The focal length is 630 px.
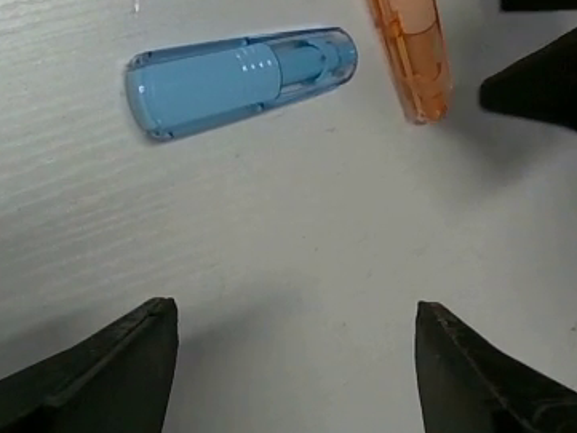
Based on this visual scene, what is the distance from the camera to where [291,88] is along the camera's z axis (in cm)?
22.0

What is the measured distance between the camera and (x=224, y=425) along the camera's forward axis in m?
0.235

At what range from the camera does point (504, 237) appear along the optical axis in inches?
11.89

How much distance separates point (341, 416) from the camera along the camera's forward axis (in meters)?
0.264

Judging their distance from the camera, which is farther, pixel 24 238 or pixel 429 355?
pixel 24 238

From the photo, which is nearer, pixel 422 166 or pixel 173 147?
pixel 173 147

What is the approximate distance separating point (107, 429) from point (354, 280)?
16.7 centimetres

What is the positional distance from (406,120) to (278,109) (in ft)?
0.201

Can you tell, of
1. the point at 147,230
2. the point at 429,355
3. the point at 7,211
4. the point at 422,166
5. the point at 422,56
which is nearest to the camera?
the point at 429,355

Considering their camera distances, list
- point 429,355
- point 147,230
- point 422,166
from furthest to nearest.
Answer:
1. point 422,166
2. point 147,230
3. point 429,355

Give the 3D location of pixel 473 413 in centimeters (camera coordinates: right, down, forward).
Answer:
(2.8, 2.9, 9.1)

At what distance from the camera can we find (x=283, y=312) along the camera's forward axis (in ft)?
0.795

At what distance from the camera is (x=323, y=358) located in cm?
25.5

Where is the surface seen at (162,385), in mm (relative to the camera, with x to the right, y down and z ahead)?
(-27, 37, 136)

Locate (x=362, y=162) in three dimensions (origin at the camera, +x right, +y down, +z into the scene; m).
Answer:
(0.030, -0.022, 0.252)

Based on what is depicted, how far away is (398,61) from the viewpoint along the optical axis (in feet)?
0.817

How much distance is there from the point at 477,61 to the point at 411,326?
0.122 meters

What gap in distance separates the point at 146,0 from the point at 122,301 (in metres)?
0.097

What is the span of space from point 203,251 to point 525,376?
5.69 inches

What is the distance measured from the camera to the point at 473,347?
0.355ft

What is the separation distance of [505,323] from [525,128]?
0.320 feet

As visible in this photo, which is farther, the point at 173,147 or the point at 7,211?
the point at 173,147

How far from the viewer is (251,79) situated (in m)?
0.210
